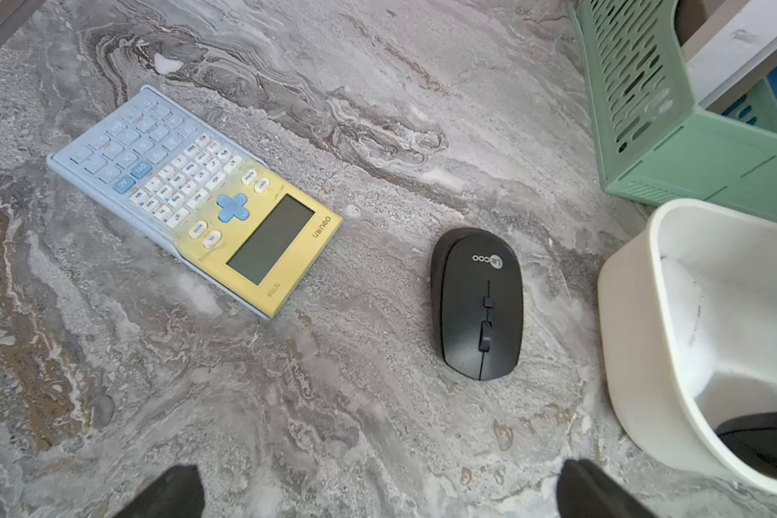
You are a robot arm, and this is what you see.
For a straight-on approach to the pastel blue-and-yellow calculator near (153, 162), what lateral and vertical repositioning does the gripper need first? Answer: 140 mm left, 31 mm up
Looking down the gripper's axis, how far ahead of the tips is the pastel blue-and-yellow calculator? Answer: ~173 mm
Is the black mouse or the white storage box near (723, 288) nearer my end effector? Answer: the black mouse
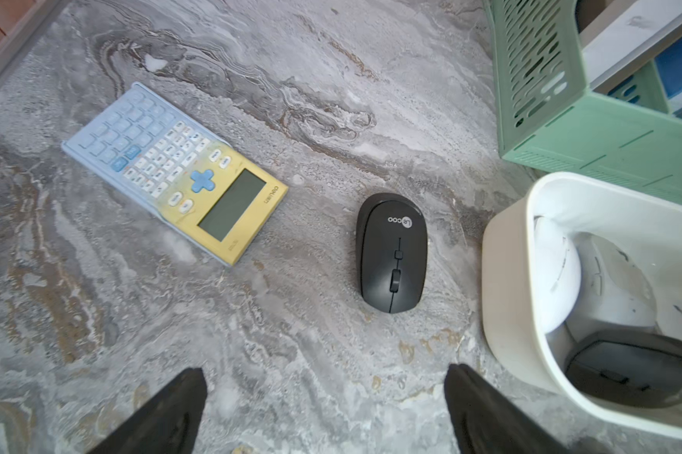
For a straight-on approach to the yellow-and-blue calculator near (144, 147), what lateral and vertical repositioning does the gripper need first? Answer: 146 mm left, 47 mm up
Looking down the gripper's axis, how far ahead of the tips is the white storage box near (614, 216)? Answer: ~147 mm
